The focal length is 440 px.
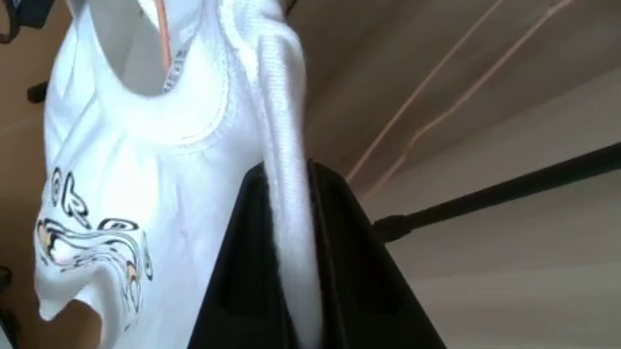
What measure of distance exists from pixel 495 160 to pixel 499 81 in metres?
0.132

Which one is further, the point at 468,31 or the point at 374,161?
the point at 374,161

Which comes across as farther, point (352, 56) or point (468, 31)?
point (352, 56)

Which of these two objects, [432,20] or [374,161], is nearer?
[432,20]

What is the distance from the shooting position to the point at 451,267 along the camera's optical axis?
916 mm

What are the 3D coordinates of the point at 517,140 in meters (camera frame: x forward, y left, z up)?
(0.691, -0.307, 0.050)

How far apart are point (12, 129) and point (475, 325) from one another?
1279mm

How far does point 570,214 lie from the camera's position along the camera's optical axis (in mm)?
685

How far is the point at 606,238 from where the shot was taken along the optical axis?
25.52 inches

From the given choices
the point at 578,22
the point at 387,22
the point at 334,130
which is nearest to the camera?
the point at 578,22

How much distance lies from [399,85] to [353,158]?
0.241m

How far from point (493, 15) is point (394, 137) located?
1.017ft

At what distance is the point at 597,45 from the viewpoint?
0.559 metres

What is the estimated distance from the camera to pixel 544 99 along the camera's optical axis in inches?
24.72

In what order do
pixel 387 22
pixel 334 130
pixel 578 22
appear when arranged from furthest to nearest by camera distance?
pixel 334 130
pixel 387 22
pixel 578 22

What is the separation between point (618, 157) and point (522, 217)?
45.5cm

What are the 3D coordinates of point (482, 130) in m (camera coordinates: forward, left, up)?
(0.723, -0.268, 0.068)

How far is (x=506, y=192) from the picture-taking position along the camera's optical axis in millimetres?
419

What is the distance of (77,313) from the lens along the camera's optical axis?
105.7cm

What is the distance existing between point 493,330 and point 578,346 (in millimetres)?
166

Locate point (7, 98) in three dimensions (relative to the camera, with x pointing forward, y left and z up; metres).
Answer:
(1.139, 0.860, 0.220)

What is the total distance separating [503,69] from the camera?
0.669m

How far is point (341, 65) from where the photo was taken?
0.919 m
